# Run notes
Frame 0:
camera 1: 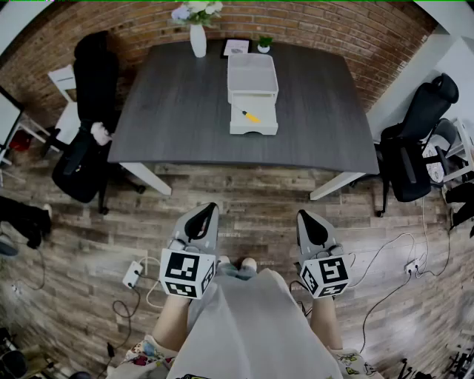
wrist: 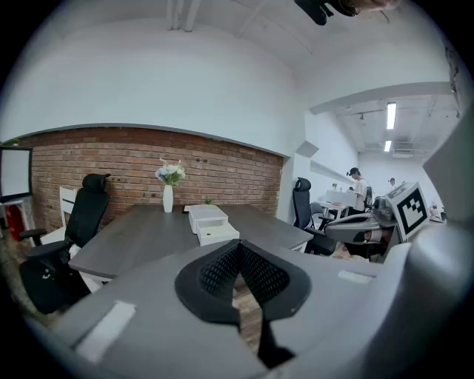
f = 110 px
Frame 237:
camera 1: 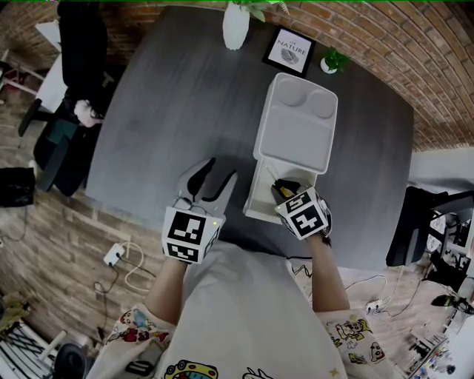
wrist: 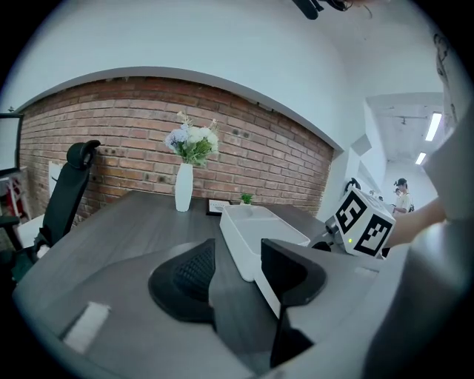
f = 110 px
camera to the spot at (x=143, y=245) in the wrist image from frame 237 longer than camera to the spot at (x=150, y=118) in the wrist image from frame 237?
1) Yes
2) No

2

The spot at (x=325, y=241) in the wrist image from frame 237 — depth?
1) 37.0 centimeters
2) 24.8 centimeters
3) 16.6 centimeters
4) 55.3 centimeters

3

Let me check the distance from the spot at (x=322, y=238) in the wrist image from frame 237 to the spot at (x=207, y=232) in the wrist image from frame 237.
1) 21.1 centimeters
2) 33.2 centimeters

2

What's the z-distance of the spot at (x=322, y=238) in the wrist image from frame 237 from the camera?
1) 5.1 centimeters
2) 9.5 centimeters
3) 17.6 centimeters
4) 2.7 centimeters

3

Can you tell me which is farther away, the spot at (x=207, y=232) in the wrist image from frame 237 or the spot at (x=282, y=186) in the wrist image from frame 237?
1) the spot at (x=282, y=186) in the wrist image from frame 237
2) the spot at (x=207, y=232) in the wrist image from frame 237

1

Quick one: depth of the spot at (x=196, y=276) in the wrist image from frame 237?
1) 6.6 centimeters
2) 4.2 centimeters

1

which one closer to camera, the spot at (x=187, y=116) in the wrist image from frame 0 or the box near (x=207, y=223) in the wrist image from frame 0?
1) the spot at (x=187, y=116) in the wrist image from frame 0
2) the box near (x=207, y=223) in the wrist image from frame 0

2

